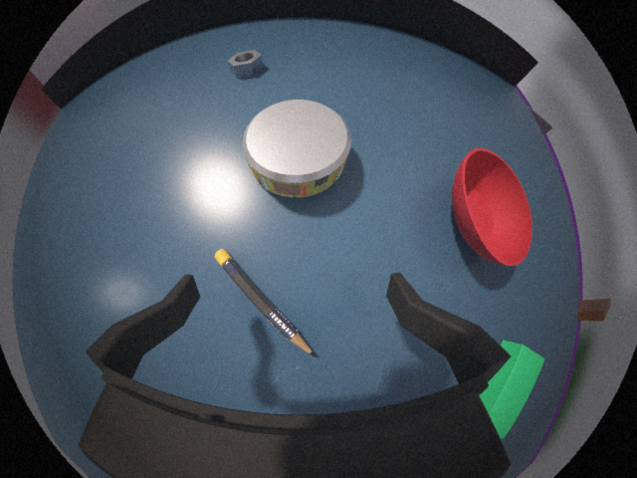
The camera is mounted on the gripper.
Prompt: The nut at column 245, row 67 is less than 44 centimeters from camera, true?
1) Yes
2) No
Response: 1

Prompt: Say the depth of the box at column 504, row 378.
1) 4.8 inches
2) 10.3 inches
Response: 1

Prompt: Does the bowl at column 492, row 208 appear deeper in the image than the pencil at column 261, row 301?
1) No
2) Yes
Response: 2

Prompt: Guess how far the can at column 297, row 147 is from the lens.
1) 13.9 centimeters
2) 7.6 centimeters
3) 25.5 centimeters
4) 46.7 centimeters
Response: 1

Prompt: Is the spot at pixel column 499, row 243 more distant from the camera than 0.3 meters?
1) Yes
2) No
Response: 2

